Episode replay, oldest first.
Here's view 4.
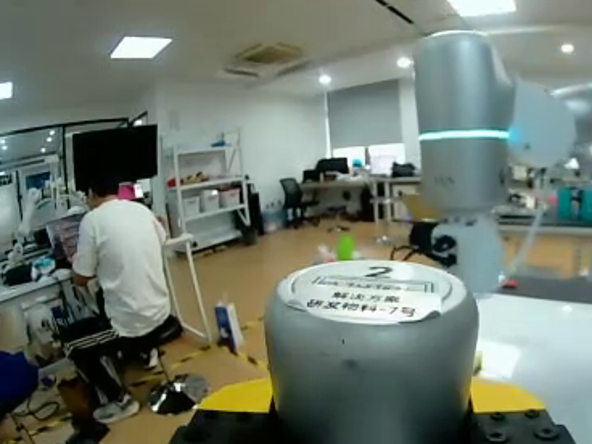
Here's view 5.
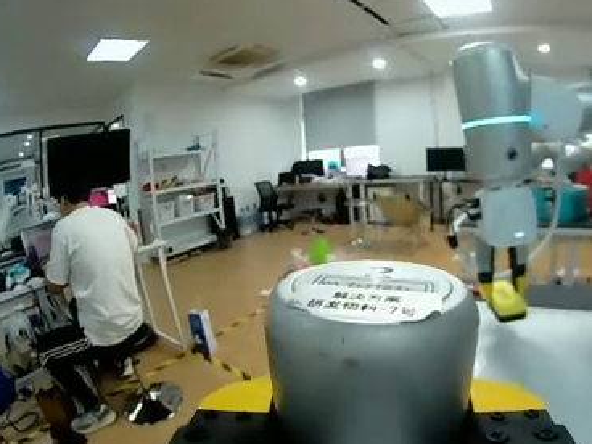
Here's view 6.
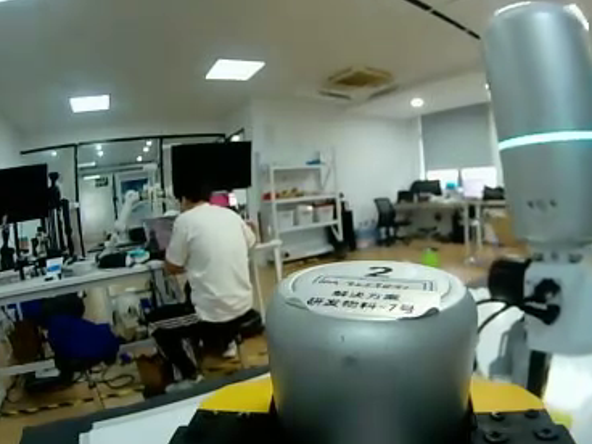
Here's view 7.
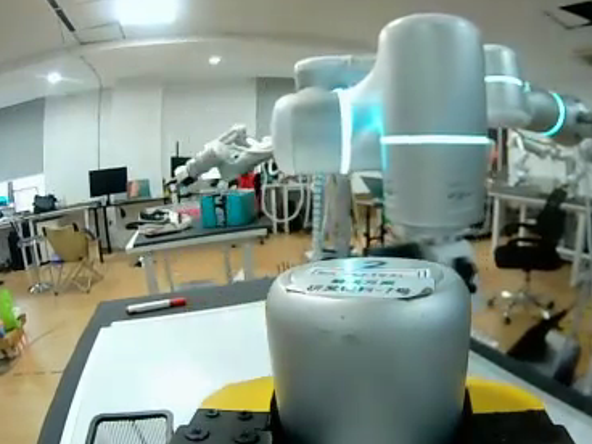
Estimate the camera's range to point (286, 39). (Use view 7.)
12.5 feet
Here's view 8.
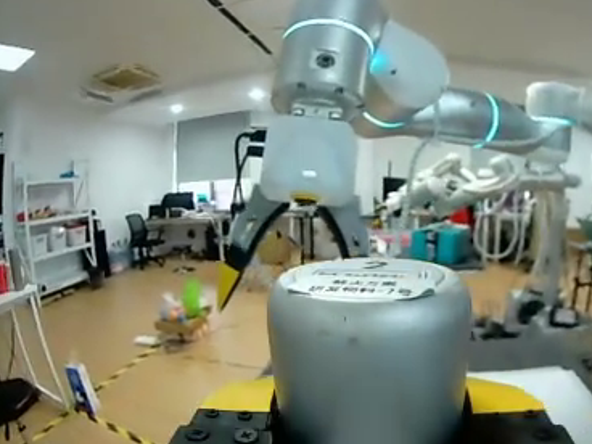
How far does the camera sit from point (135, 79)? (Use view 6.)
12.1 feet
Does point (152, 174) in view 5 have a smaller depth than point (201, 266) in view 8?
yes
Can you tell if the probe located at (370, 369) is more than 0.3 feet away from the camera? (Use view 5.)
no
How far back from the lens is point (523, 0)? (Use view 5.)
7.2 feet
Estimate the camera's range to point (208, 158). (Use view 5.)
17.0 feet
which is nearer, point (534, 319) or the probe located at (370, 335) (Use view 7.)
the probe located at (370, 335)
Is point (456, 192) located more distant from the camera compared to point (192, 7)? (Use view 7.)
no
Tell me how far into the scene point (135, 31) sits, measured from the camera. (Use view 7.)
10.0 feet
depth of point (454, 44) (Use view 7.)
0.7 feet
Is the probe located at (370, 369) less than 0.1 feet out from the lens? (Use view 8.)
no
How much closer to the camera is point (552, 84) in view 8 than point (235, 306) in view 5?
7.6 feet
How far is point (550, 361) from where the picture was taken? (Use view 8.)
1.7 feet
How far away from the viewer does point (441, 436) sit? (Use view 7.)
0.2 feet
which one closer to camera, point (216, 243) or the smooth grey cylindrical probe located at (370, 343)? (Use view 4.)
the smooth grey cylindrical probe located at (370, 343)
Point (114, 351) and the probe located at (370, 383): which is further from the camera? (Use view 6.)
point (114, 351)
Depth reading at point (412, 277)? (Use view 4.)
0.3 feet
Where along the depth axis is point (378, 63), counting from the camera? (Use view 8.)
1.1 feet
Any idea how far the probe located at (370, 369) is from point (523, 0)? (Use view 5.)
12.0 feet
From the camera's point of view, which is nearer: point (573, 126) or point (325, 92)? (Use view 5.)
point (573, 126)
